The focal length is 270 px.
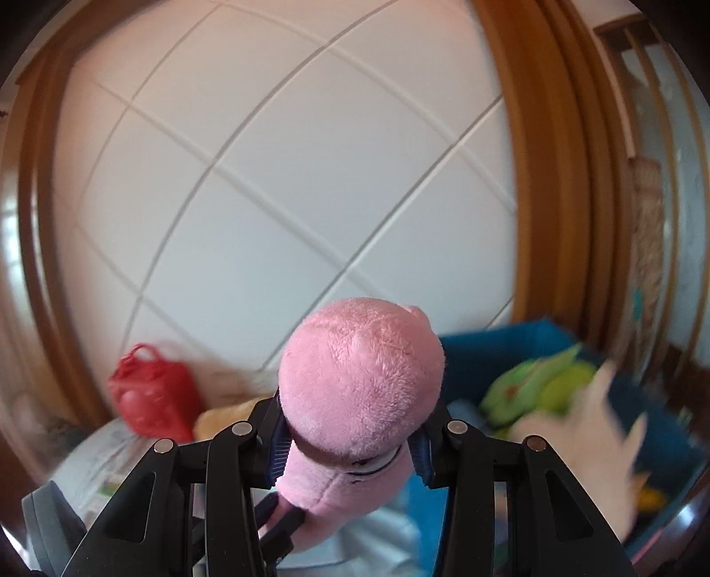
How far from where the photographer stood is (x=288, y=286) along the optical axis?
0.66 meters

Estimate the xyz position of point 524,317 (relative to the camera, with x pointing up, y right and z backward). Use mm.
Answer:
(-33, 456, -611)

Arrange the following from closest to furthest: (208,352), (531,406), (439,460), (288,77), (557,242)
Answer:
(439,460)
(531,406)
(288,77)
(557,242)
(208,352)

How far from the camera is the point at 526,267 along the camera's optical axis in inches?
22.45

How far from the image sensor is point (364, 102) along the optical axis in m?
0.53

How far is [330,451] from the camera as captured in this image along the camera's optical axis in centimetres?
8.0

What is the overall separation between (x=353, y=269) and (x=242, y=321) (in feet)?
1.03

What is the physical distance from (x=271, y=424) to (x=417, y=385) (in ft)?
0.17

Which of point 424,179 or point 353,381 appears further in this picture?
point 424,179

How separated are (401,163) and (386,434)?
0.64 metres

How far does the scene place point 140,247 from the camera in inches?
23.28

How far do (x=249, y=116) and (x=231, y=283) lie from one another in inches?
16.71

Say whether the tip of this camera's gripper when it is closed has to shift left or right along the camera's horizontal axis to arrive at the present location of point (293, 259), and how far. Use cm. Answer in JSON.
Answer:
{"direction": "left", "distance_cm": 13.2}

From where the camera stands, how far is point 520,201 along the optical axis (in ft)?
1.78

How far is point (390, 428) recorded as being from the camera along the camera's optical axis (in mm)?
75

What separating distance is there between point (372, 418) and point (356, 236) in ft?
1.95

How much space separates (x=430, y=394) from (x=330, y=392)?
3.0 cm

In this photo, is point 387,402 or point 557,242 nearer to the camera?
point 387,402

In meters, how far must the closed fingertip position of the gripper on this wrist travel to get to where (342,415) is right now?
0.05

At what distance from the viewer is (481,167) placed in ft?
1.94

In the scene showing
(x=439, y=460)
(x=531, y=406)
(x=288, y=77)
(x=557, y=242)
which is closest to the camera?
(x=439, y=460)

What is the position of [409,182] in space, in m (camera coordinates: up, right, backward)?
(0.289, 0.145, -0.600)

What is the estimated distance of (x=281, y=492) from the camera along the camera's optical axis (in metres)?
0.14

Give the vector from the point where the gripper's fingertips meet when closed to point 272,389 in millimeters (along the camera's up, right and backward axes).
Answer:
(-204, -217, -601)

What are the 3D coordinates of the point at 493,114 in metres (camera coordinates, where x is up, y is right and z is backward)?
(0.517, 0.394, -0.539)

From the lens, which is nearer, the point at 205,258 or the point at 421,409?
the point at 421,409

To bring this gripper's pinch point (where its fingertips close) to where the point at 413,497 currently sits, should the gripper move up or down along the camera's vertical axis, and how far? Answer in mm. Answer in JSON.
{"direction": "down", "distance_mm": 283}
